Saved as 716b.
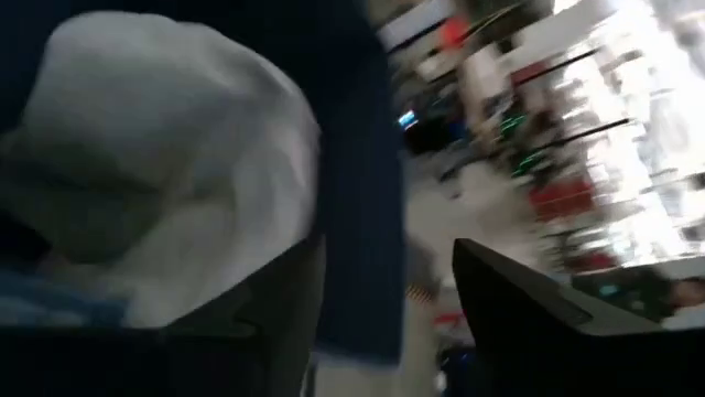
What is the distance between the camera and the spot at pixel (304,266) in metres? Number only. 0.087
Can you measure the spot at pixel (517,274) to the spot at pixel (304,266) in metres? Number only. 0.048
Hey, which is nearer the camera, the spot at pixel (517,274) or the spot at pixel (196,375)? spot at pixel (196,375)
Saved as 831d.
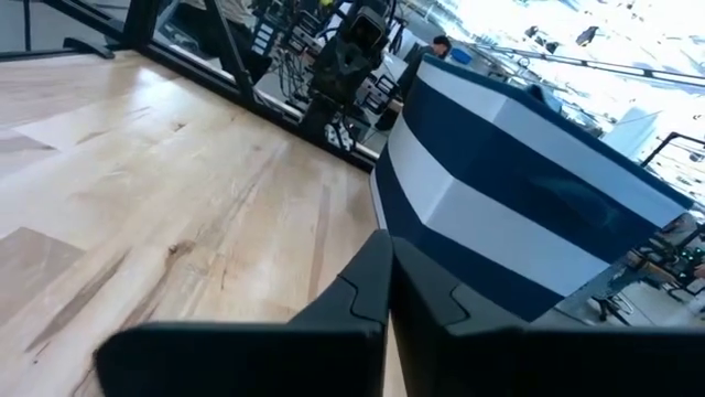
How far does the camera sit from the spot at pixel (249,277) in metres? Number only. 0.323
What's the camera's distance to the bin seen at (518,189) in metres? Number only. 0.372
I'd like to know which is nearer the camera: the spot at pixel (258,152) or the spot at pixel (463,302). spot at pixel (463,302)
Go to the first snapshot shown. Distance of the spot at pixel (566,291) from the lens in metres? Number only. 0.070
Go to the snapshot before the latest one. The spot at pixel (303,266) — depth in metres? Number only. 0.086
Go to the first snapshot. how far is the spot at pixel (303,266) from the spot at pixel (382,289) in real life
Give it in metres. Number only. 0.216
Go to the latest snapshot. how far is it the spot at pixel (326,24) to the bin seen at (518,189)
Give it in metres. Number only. 0.356
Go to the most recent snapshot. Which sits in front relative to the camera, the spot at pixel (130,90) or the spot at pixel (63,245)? spot at pixel (63,245)
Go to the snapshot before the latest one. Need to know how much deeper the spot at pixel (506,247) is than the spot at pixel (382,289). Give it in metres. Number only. 3.771
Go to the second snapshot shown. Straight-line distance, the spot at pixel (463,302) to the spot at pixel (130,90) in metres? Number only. 0.594
